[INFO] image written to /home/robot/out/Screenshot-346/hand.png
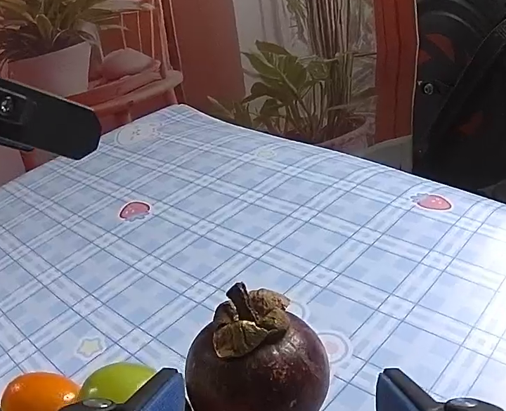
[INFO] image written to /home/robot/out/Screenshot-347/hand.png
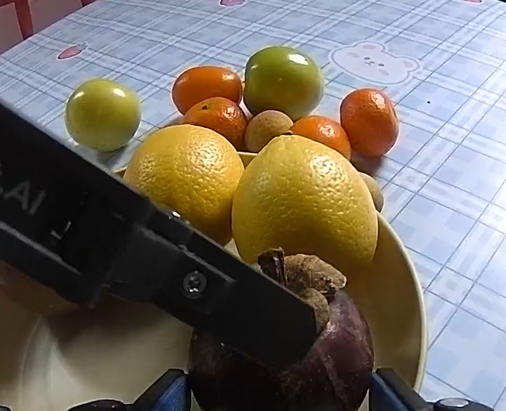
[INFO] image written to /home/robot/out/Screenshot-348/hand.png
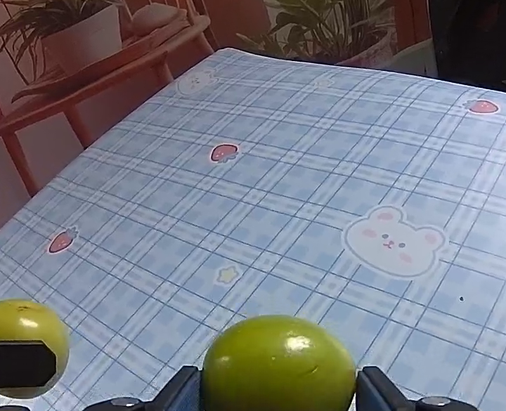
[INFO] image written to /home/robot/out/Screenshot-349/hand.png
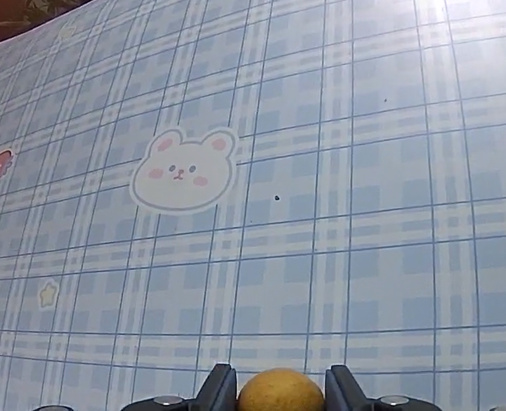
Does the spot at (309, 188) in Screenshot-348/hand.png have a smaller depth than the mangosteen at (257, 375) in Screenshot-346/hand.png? No
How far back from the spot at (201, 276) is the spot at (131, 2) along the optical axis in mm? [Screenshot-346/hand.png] 519 mm
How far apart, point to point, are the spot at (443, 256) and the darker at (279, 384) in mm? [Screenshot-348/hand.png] 206 mm
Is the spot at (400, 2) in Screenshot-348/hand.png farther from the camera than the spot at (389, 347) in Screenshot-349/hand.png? Yes
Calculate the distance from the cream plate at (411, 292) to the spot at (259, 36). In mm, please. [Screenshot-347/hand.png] 297 mm
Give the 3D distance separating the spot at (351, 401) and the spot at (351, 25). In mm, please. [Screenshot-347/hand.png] 356 mm
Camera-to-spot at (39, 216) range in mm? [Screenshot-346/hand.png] 426 mm
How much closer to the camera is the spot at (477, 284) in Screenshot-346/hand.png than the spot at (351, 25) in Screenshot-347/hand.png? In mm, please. 133 mm
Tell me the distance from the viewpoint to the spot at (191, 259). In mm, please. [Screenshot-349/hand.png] 254 mm
